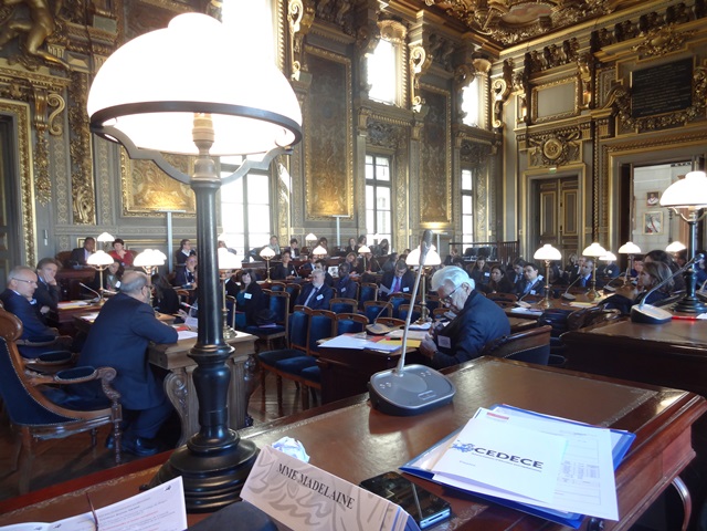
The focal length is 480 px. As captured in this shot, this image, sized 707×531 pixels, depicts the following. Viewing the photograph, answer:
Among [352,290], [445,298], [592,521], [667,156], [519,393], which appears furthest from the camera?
[667,156]

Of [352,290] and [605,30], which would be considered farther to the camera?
[605,30]

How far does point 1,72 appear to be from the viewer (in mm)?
7418

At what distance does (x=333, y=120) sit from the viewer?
11.4 meters

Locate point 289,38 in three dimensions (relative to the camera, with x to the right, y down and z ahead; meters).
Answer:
(-1.35, -4.84, 10.27)

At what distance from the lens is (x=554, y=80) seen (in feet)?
46.6

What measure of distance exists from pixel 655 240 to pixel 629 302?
35.2 ft

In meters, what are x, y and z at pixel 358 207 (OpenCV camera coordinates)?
(0.12, -1.43, 11.88)

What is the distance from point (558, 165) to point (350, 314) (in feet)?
40.3

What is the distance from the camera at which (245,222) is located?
10.7 m

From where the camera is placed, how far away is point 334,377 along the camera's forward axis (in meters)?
2.85

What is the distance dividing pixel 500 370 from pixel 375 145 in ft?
38.1

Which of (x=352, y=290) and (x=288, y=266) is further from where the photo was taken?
(x=288, y=266)

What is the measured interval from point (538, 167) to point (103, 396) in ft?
46.8

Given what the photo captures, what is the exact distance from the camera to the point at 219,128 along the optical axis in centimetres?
104

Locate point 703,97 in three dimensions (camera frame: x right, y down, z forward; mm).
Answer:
(8153, -3903, 11234)

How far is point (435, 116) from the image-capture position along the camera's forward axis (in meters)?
13.9

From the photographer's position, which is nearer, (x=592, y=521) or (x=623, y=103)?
(x=592, y=521)

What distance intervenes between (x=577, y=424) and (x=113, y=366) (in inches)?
107

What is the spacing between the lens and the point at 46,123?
25.6 feet

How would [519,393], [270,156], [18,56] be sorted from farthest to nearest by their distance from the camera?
[18,56] > [519,393] > [270,156]

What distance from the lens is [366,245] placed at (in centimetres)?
1105

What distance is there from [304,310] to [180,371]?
160 cm
